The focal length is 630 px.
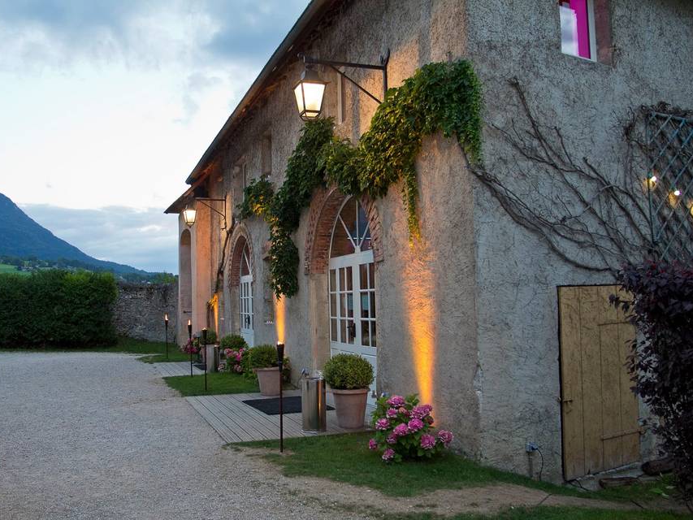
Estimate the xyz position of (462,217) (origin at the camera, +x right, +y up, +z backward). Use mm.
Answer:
(1148, 422, -6281)

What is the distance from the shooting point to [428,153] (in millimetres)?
6837

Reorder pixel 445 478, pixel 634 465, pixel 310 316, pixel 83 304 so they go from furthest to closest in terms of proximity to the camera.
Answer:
pixel 83 304 > pixel 310 316 > pixel 634 465 > pixel 445 478

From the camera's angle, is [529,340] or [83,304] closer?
[529,340]

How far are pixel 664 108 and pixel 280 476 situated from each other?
597 cm

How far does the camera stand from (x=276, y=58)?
1029 centimetres

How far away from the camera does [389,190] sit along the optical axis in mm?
7680

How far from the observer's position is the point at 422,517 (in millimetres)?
4590

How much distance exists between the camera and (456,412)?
635cm

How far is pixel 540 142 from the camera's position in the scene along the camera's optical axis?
257 inches

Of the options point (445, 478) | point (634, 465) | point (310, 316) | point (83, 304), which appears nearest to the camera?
point (445, 478)

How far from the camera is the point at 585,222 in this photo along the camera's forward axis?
6.77 m

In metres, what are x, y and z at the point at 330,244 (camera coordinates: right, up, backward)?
(-0.27, 0.26, -10.40)

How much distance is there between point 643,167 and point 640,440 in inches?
120

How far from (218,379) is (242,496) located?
7782 mm

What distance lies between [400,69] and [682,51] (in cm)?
343

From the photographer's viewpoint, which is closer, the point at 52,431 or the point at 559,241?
the point at 559,241

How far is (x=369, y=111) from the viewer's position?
8.31m

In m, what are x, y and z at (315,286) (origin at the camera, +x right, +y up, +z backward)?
(-0.51, -0.44, -10.47)

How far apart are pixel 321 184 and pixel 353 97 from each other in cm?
159

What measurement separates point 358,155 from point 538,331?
3265 mm

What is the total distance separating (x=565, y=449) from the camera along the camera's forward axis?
634 centimetres
